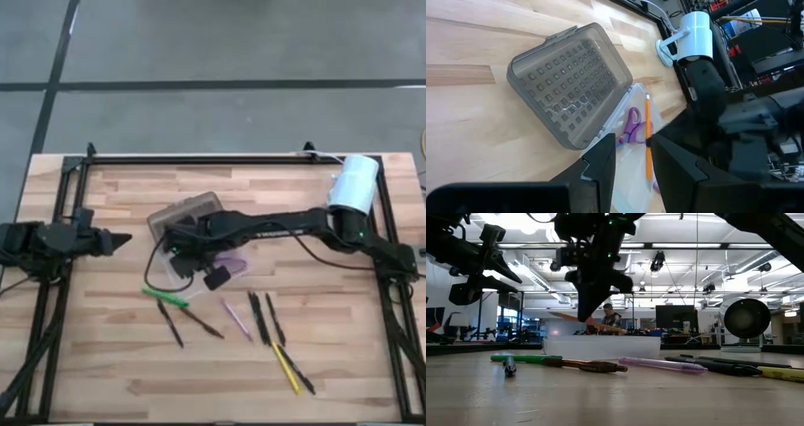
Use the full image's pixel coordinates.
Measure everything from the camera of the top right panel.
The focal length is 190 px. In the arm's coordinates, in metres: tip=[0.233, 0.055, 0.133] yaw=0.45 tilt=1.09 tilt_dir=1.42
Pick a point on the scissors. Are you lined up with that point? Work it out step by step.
Scissors: at (631, 123)
Spot straight below the gripper: (519, 171)
Gap right in the image ~ 0.179 m
Gap up in the image ~ 0.107 m
Image right, in the arm's axes = (cos(yaw), sin(yaw)) = (cos(0.45), sin(0.45)) = (0.900, 0.435)
Image up, in the arm's axes = (-sin(yaw), cos(yaw)) = (-0.435, 0.900)
Move = gap right * image right + gap up * image up = 0.179 * (0.900, 0.435) + 0.107 * (-0.435, 0.900) = (0.115, 0.174) m
Target = tip + move = (0.233, 0.055) + (0.115, 0.174) = (0.348, 0.229) m
Distance to move = sqrt(0.115**2 + 0.174**2) = 0.209 m
Lined up (within 0.02 m)? 0.209 >= 0.02, so no
